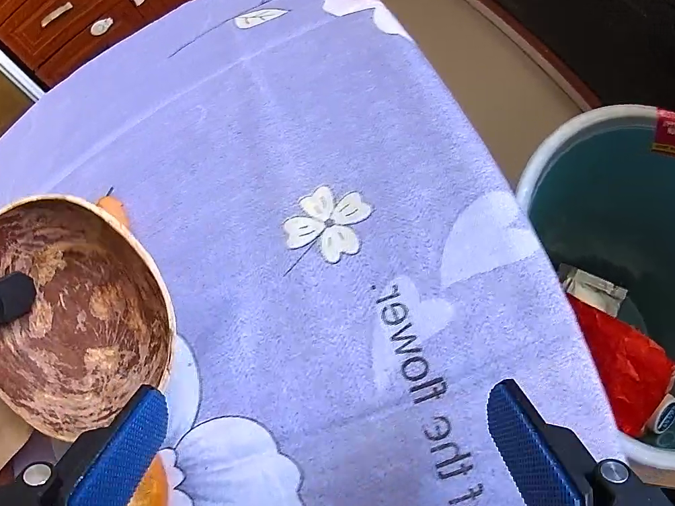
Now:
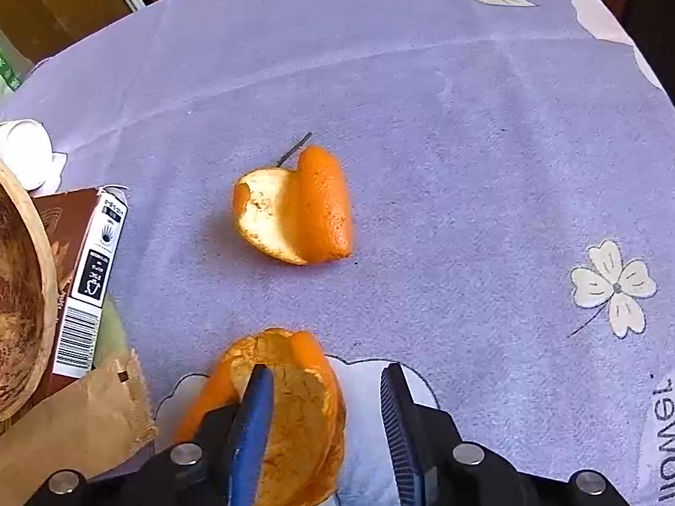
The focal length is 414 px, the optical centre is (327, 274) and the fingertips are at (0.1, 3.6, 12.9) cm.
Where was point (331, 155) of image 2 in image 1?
[119, 199]
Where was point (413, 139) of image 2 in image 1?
[175, 167]
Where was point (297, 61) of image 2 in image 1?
[108, 135]
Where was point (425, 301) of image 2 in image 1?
[180, 282]
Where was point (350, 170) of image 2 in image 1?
[136, 206]
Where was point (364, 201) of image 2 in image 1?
[142, 225]
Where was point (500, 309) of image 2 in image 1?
[229, 271]
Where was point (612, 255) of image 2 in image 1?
[324, 197]
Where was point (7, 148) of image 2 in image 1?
out of view
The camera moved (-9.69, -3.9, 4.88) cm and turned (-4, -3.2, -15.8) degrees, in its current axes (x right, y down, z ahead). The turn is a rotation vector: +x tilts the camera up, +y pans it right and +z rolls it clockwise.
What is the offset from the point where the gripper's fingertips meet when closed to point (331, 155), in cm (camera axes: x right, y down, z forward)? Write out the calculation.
In image 1: (119, 199)
Lens distortion: too large to triangulate
Depth ≈ 17.3 cm
Right of the camera = (x - centre x) × depth / focal length = (331 - 327) × 17.3 / 414 = 0.2 cm
Down from the camera = (y - centre y) × depth / focal length = (155 - 274) × 17.3 / 414 = -5.0 cm
Offset = (right, down, depth) - fingertips = (0.2, -5.0, 17.3) - (0.1, 3.6, 12.9) = (0.1, -8.6, 4.4) cm
Between the fingers? no
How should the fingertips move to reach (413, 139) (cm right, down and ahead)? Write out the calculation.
In image 1: (175, 167)
Lens distortion: too large to triangulate
Depth ≈ 18.4 cm
Right of the camera ≈ 4.0 cm
Down from the camera ≈ -6.3 cm
Offset = (right, down, depth) - fingertips = (4.0, -6.3, 18.4) - (0.1, 3.6, 12.9) = (3.9, -9.9, 5.5) cm
Between the fingers? no
